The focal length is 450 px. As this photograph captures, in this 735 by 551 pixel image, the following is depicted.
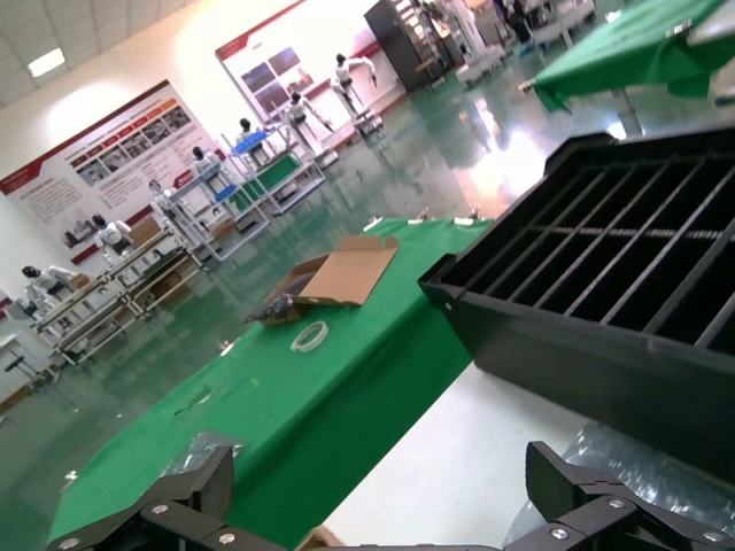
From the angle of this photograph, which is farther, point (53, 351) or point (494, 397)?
point (53, 351)

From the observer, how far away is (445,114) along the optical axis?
574.4cm

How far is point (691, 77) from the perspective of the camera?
127.6cm

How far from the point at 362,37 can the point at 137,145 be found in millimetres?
4135

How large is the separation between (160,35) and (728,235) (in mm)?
7976

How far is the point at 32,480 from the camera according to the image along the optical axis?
367.8 centimetres

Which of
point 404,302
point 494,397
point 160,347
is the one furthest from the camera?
point 160,347

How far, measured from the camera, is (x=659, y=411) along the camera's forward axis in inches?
14.09

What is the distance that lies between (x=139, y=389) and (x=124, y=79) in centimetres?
492.3

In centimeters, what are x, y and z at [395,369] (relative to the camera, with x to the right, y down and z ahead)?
(6.2, 19.2, 90.4)

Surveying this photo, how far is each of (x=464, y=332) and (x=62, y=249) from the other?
7.567 metres

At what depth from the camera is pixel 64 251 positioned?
6.591 meters

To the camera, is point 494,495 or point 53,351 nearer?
point 494,495

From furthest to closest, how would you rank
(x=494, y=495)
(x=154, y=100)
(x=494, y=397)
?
(x=154, y=100)
(x=494, y=397)
(x=494, y=495)

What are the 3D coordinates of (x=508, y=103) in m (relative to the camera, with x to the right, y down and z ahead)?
(1.456, -1.718, 4.545)

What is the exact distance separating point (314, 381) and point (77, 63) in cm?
732.8

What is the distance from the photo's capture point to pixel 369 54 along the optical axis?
7848 millimetres

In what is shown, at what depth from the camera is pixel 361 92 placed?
7.883 m

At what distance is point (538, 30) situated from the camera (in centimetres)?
551.1

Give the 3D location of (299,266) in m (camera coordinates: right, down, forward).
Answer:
(-0.201, -0.020, 1.391)

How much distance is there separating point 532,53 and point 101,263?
681.8 cm

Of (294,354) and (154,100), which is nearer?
(294,354)

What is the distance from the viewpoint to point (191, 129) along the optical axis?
702.8 cm
